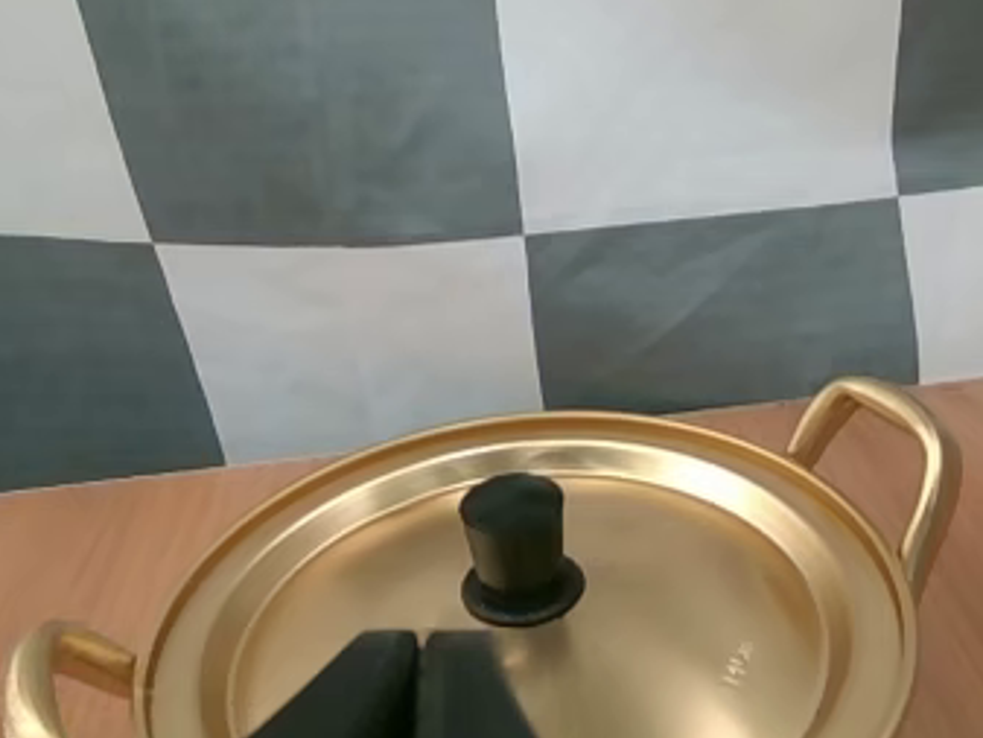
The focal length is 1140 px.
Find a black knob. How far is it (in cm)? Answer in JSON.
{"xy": [520, 549], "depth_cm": 23.9}
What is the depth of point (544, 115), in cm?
44.3
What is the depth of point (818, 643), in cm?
24.3
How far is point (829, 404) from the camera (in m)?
0.291
